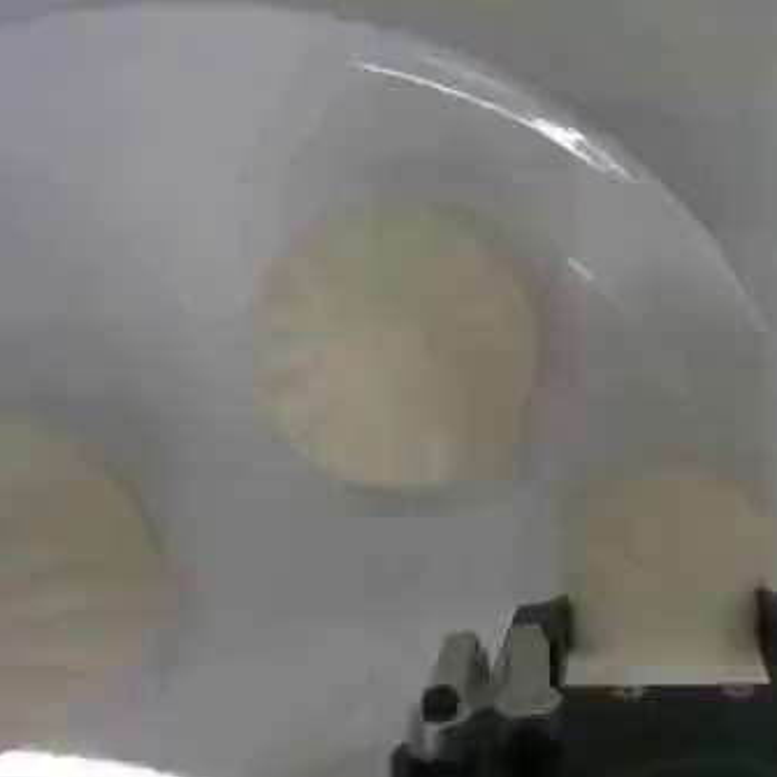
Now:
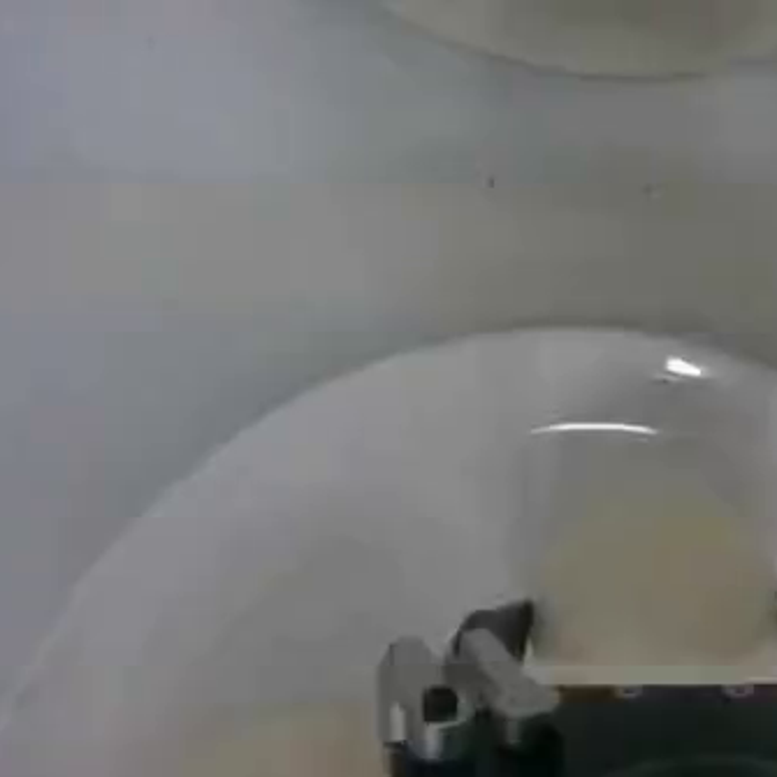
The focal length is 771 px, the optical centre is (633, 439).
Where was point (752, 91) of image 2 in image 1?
out of view
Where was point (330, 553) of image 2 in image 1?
out of view
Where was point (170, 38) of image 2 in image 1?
out of view
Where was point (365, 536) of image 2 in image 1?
[38, 225]
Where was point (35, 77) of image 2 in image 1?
out of view
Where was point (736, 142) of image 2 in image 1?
out of view
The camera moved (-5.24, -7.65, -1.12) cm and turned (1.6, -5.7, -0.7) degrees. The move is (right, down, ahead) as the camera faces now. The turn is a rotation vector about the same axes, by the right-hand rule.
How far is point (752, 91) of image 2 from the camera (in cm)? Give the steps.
Match in image 1: out of view, so can't triangulate
Depth ≈ 27.1 cm
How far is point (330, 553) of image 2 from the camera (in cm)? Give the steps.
Match in image 1: out of view, so can't triangulate
Depth ≈ 21.2 cm
